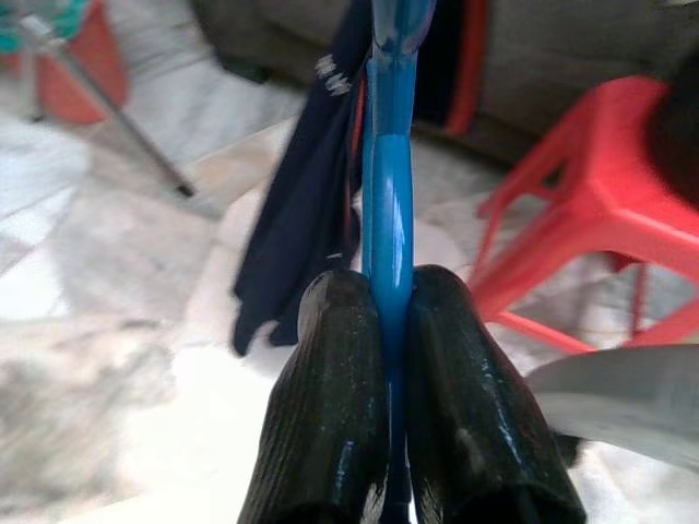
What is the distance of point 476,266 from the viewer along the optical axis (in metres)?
0.911

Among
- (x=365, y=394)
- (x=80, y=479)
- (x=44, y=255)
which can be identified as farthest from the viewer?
(x=44, y=255)

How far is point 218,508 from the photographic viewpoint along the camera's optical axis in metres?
0.698

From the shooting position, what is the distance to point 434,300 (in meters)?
0.078

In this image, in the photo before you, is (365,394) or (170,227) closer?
(365,394)

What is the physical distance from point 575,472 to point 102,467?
2.694 feet

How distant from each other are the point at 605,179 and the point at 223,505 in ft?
2.429

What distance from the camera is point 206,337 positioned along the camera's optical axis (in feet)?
2.661

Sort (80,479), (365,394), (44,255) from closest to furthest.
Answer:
(365,394)
(80,479)
(44,255)

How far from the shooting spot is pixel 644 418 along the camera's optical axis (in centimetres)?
35.0

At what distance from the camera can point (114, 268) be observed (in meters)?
0.851

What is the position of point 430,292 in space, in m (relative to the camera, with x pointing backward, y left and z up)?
(-0.081, -0.014, -0.006)

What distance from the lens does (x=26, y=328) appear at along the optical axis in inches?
31.07

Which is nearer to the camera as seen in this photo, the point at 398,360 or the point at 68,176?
the point at 398,360

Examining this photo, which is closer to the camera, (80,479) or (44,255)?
(80,479)

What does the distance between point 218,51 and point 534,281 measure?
2.836 ft

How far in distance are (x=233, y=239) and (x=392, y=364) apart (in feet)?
2.825

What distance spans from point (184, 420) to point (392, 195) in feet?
2.544

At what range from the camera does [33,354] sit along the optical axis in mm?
769

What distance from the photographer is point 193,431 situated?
742 mm

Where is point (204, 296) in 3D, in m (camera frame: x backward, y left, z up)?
(-0.844, 0.291, -0.070)

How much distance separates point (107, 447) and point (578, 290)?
3.180ft

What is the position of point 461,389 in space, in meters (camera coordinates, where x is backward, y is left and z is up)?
(-0.060, -0.014, -0.018)
